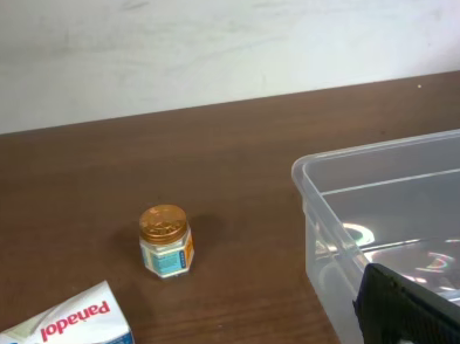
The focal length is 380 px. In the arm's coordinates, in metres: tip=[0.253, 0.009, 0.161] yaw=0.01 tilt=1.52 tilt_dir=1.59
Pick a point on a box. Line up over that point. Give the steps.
Box: at (427, 204)
Where the gripper would land: below the picture
Offset right in the picture ≈ 0.182 m
Offset up in the picture ≈ 0.173 m
Picture right, in the arm's axes = (cos(yaw), sin(yaw)) = (cos(0.01), sin(0.01)) = (1.000, 0.010)
Picture up, in the arm's axes = (-sin(yaw), cos(yaw)) = (-0.010, 1.000)
Move = offset right × picture right + offset up × picture up = 0.182 × (1.000, 0.010) + 0.173 × (-0.010, 1.000) = (0.180, 0.175) m
Target = tip + move = (0.253, 0.009) + (0.180, 0.175) = (0.433, 0.184) m
Length of the move = √(0.180² + 0.175²) = 0.251 m
Lined up already (within 0.02 m)? 0.251 ≥ 0.02, so no
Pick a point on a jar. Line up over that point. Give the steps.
Jar: at (167, 250)
Where the gripper would land: below the picture
Offset right in the picture ≈ -0.025 m
Offset up in the picture ≈ 0.163 m
Picture right, in the arm's axes = (cos(yaw), sin(yaw)) = (cos(0.01), sin(0.01)) = (1.000, 0.010)
Picture up, in the arm's axes = (-sin(yaw), cos(yaw)) = (-0.010, 1.000)
Move = offset right × picture right + offset up × picture up = -0.025 × (1.000, 0.010) + 0.163 × (-0.010, 1.000) = (-0.027, 0.163) m
Target = tip + move = (0.253, 0.009) + (-0.027, 0.163) = (0.226, 0.172) m
Length of the move = √((-0.027)² + 0.163²) = 0.165 m
Lined up already (within 0.02 m)? 0.165 ≥ 0.02, so no
